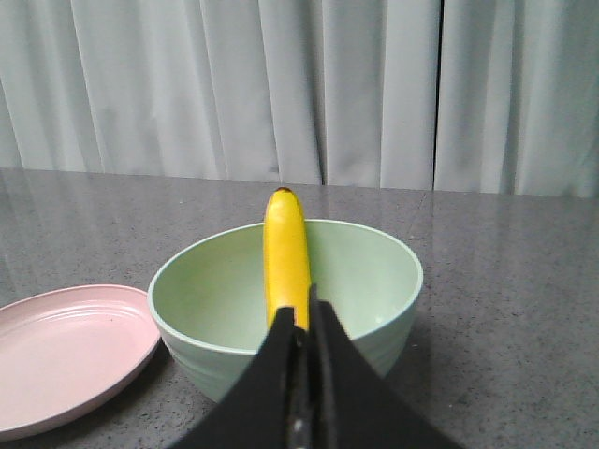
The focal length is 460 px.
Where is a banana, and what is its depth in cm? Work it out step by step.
Location: (285, 257)
Endpoints: (264, 260), (309, 258)
Apparent size = sqrt((309 - 264)**2 + (260 - 258)**2) = 45 px
True size ~ 3.9 cm
Distance = focal length * true size / apparent size = 460 * 3.9 / 45 = 39.9 cm
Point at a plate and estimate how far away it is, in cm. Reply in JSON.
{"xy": [65, 346], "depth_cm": 43.3}
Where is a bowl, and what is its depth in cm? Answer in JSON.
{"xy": [206, 299], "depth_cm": 40.1}
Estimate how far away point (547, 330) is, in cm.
41.6
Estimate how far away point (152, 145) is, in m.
0.973
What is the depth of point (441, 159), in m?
0.768
